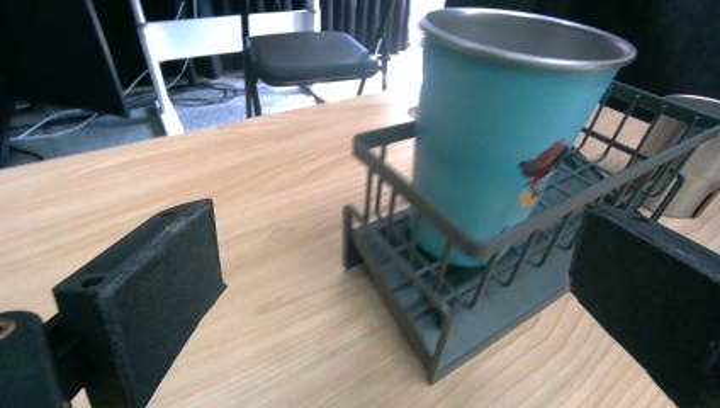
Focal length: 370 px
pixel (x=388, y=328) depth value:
21.9 cm
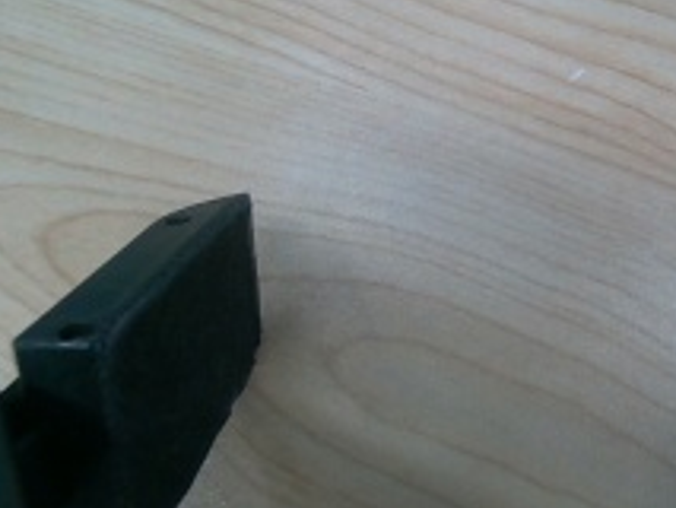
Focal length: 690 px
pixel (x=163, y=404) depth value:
7.3 cm
